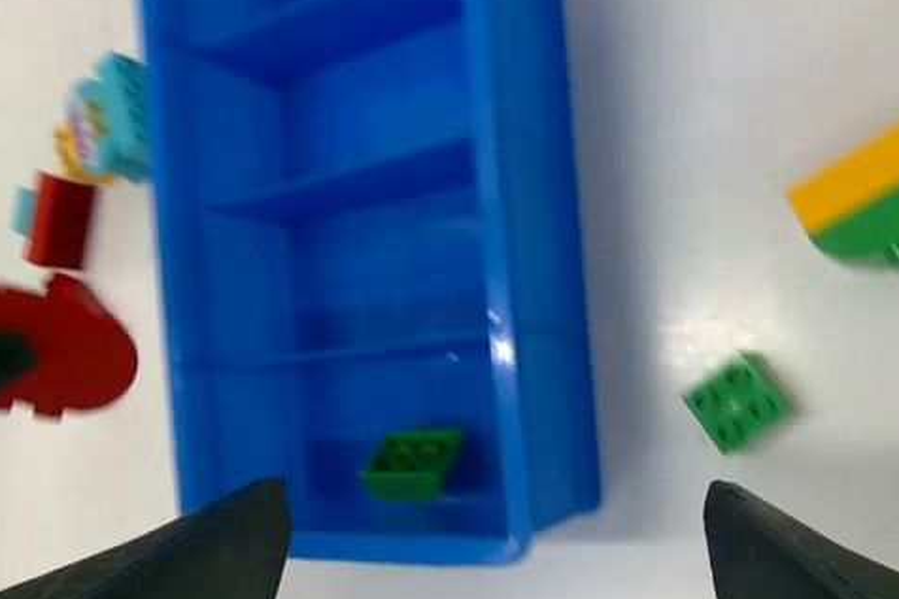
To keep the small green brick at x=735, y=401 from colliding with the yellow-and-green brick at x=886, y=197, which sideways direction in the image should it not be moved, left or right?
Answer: right
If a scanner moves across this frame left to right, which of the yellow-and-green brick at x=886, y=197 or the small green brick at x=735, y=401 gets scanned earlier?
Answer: the small green brick
